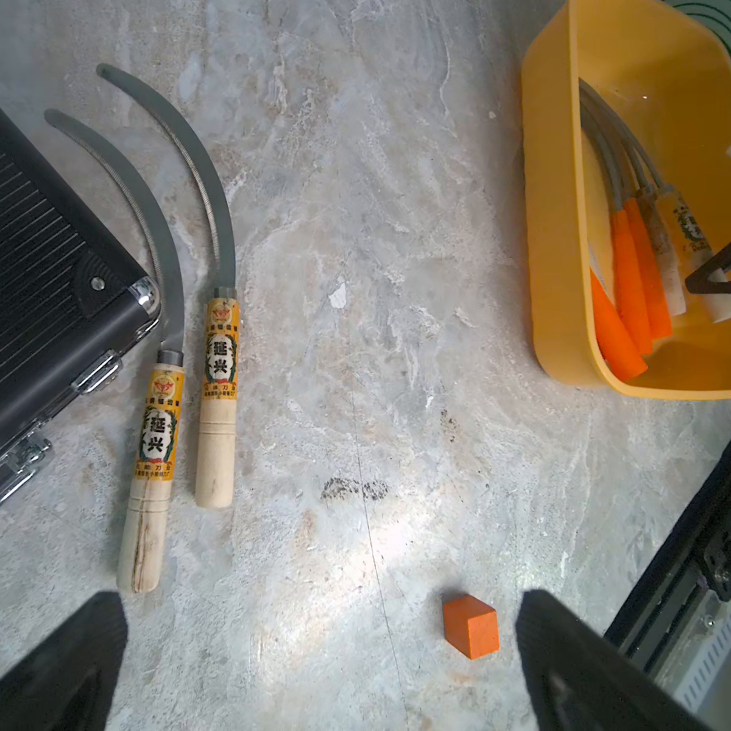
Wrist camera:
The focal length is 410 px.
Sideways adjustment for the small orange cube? 118 millimetres right
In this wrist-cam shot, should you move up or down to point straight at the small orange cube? down
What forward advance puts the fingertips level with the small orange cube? about 140 millimetres
